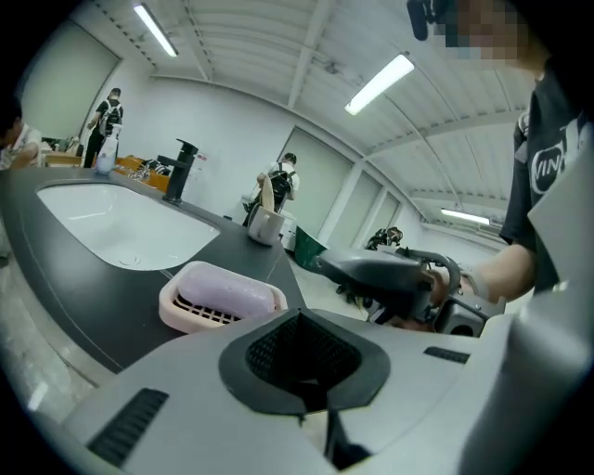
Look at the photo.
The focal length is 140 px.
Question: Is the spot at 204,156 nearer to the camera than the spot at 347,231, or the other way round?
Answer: The spot at 204,156

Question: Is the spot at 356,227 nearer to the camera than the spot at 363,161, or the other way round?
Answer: The spot at 363,161

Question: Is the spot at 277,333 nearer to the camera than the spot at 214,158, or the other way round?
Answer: The spot at 277,333

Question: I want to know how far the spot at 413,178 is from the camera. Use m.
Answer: Approx. 2.71 m

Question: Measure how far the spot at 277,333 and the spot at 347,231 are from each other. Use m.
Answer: Approx. 3.76 m

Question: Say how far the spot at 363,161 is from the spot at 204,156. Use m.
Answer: Approx. 3.54 m

